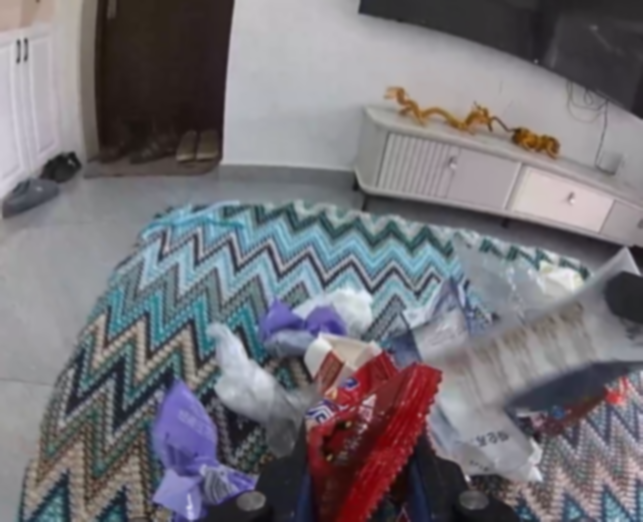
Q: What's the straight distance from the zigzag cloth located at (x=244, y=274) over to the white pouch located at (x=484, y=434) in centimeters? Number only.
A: 26
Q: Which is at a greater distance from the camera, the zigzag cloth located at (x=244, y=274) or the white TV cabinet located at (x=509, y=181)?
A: white TV cabinet
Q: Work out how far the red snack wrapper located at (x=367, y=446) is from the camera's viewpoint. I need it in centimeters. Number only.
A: 9
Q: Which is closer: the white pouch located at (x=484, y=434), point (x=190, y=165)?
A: white pouch located at (x=484, y=434)
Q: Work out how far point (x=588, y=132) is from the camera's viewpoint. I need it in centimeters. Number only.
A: 154
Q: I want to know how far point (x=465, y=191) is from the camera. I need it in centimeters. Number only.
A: 146
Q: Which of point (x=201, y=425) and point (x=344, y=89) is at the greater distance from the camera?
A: point (x=344, y=89)
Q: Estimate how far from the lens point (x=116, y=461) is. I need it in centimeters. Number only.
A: 19
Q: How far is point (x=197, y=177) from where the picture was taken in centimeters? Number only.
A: 173
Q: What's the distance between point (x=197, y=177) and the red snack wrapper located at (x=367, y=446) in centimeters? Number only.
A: 181
